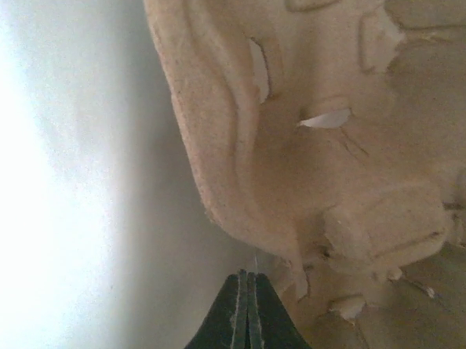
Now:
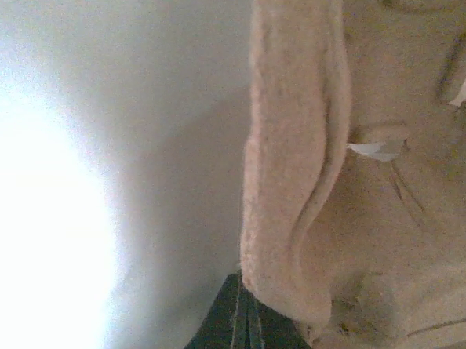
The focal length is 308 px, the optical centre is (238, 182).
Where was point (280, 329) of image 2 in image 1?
on the gripper
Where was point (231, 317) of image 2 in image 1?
on the gripper
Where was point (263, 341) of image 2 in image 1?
on the gripper
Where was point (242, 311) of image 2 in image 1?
on the gripper
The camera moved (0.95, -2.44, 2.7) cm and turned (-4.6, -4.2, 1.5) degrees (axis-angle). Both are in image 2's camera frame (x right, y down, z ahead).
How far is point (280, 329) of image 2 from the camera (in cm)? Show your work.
Same point in image 1: it moves with the camera, so can't triangulate
Estimated depth ≈ 6.2 cm
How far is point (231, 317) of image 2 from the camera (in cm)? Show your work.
Same point in image 1: it moves with the camera, so can't triangulate
Estimated depth ≈ 6.9 cm
